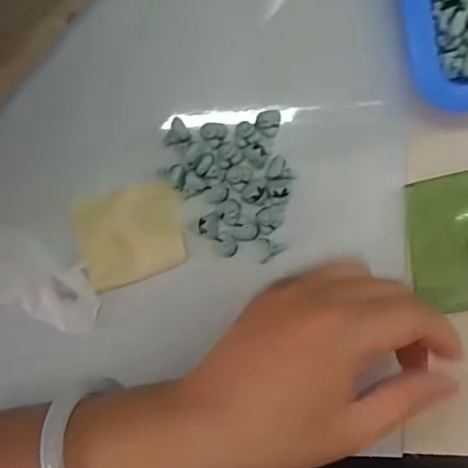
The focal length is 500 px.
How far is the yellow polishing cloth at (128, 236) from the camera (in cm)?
25.0
